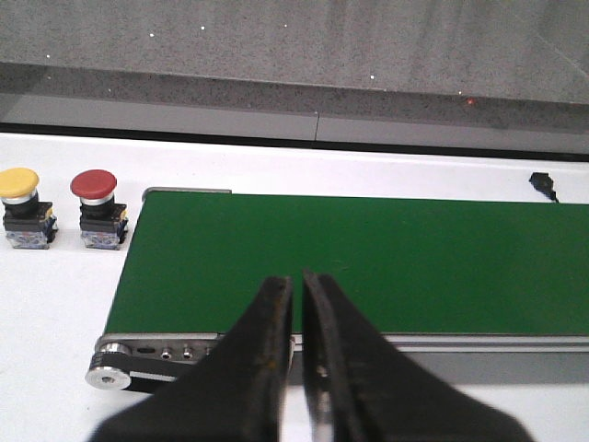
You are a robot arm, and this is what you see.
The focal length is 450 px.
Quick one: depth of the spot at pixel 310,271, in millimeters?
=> 358
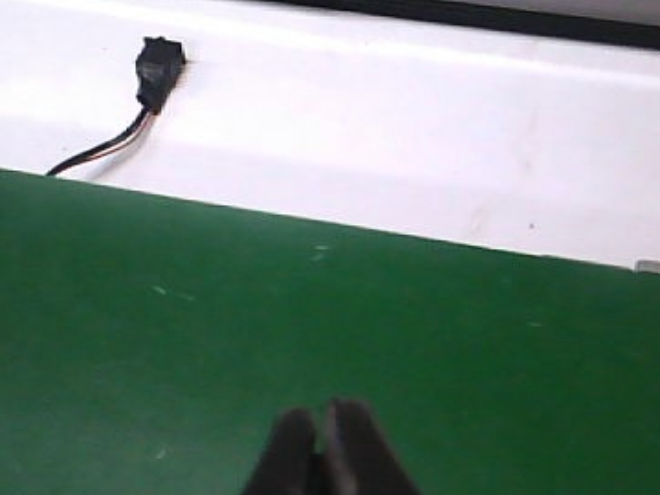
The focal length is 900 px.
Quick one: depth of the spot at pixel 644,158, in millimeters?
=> 427
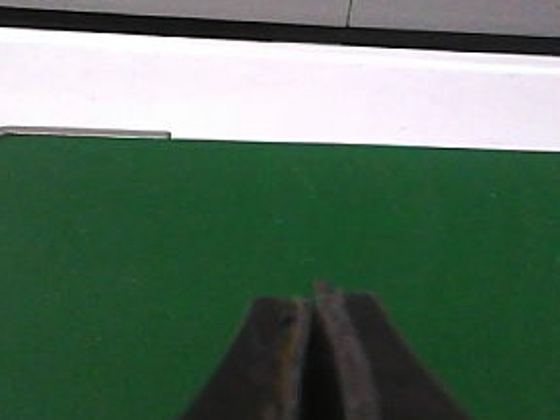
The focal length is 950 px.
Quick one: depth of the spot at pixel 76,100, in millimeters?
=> 546
